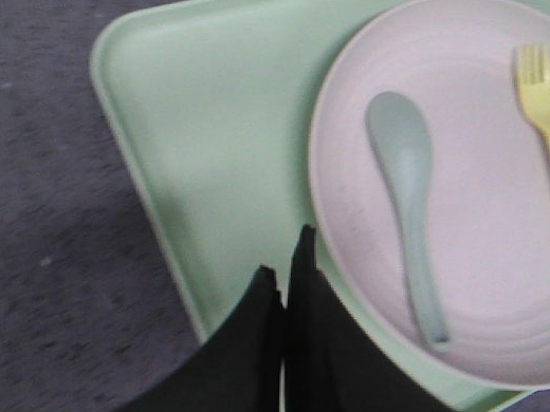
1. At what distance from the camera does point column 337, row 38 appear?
12 in.
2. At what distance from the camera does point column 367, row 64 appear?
11 in.
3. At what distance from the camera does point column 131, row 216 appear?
11 in.
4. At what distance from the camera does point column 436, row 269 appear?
12 in.
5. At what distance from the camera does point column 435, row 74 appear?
12 in.
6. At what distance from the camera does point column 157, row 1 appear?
11 in.
